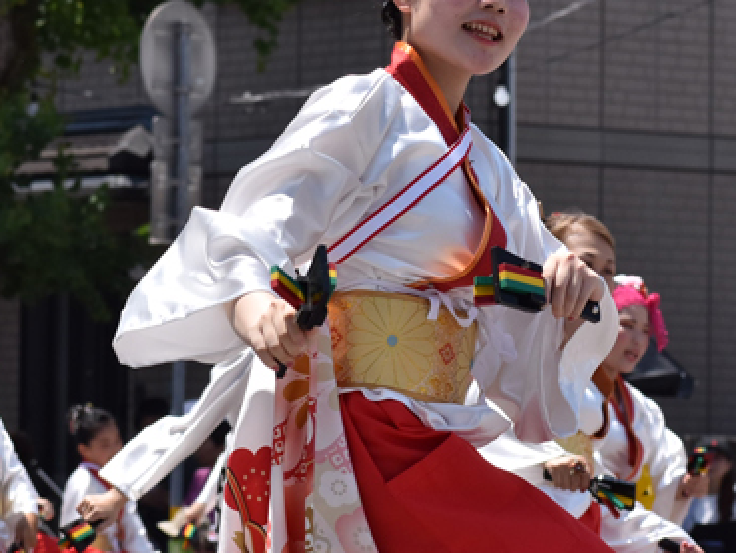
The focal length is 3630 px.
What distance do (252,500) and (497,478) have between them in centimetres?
55

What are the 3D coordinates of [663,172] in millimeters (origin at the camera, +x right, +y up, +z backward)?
(2320, 815, -28516)

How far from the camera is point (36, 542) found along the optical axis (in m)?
11.8

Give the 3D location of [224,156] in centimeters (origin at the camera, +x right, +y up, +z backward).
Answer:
(-118, 99, -3000)

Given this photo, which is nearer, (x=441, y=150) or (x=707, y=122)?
(x=441, y=150)

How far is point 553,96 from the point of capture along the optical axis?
1094 inches

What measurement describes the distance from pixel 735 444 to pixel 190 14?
29.7 ft

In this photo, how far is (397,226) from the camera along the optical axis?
674 cm

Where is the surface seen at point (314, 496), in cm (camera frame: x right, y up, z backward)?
(-9, -38, -633)

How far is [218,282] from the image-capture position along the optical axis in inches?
245

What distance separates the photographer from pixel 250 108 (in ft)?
97.4

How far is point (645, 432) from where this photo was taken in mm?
12179

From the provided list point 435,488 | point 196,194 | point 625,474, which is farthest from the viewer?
point 196,194

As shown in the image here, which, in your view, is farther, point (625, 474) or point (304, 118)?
point (625, 474)

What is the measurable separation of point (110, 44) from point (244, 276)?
19010mm

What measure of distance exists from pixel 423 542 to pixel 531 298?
0.47 meters

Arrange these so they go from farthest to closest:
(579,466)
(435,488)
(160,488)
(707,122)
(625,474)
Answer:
(707,122) > (160,488) > (625,474) > (579,466) > (435,488)

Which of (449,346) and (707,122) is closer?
(449,346)

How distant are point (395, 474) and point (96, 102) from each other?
26323 millimetres

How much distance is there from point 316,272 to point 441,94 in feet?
4.97

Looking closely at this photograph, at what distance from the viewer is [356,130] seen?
6724 mm

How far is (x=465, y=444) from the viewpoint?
21.2 ft

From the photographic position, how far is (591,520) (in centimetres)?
1013
